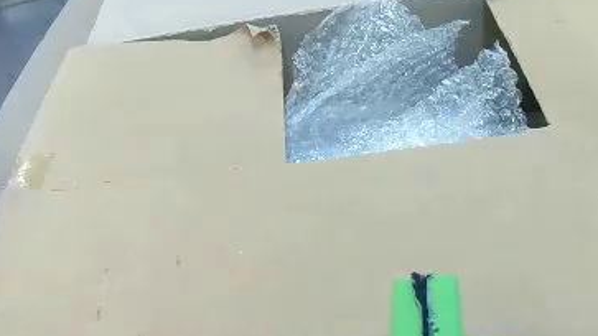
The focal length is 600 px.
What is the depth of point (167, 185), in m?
0.217
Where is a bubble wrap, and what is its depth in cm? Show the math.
Pixel: (381, 86)
Edge pixels: (293, 82), (505, 54)
Size in pixels = √((505 - 293)² + (82 - 54)²) = 214 px
Real size ≈ 9.9 cm
Distance from the camera = focal length × real size / size in pixels = 600 × 9.9 / 214 = 27.8 cm
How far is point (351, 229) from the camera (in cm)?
19.6
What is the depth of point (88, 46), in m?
0.308
